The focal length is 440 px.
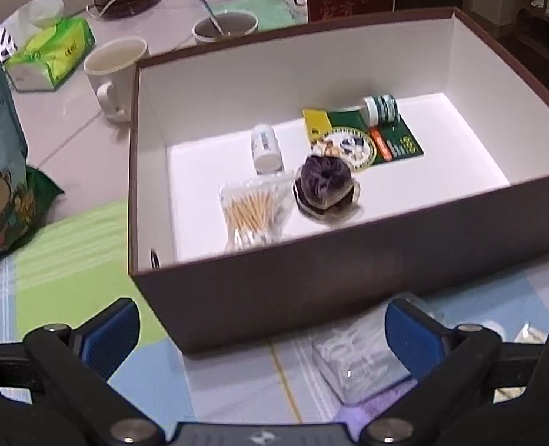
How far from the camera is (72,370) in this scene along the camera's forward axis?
0.253ft

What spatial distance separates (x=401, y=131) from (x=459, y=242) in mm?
204

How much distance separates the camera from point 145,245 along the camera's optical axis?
280mm

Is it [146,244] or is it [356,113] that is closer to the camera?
[146,244]

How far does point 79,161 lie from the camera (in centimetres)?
48.5

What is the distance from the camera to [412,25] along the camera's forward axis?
1.339 feet

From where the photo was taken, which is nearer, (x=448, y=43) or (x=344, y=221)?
(x=344, y=221)

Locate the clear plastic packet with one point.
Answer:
(355, 355)

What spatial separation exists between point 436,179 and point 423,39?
0.506 feet

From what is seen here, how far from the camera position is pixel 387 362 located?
27.3cm

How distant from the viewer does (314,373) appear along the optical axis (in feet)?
1.016

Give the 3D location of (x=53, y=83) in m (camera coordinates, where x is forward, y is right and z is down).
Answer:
(0.589, -0.339, -0.211)

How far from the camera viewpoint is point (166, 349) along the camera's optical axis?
0.330 meters

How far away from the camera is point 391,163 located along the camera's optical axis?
1.406 feet

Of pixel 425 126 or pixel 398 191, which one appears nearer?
pixel 398 191

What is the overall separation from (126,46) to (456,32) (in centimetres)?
39.3

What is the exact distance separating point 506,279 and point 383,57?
25.9cm

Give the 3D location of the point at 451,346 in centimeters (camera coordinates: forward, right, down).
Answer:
(9.8, 4.3, 3.1)
